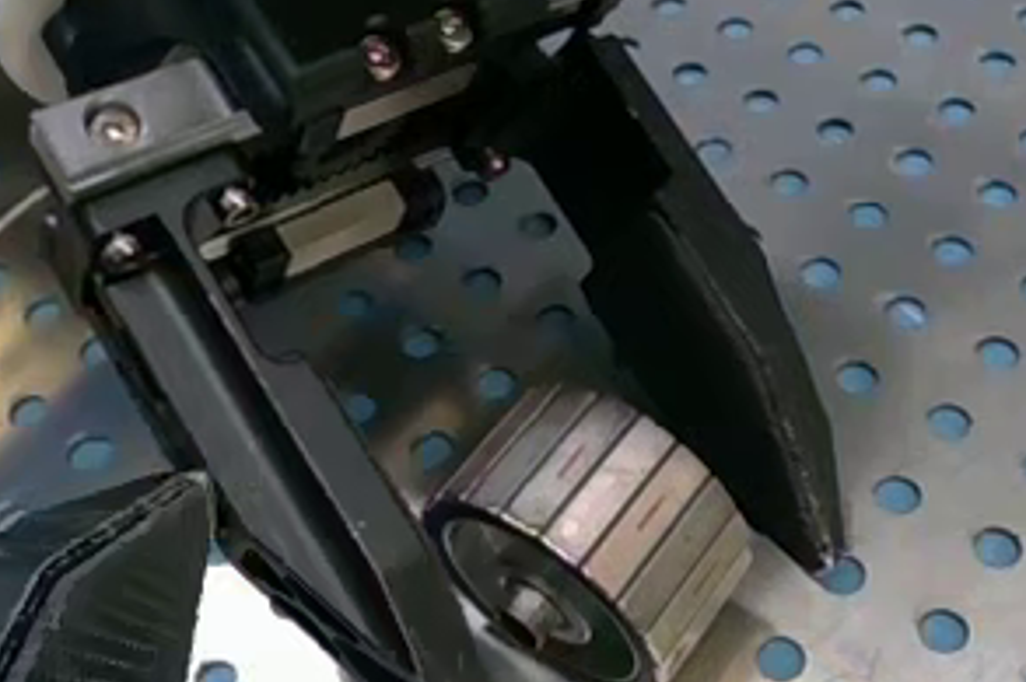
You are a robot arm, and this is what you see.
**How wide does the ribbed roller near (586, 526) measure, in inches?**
1.3

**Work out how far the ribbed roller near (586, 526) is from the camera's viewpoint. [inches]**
5.9

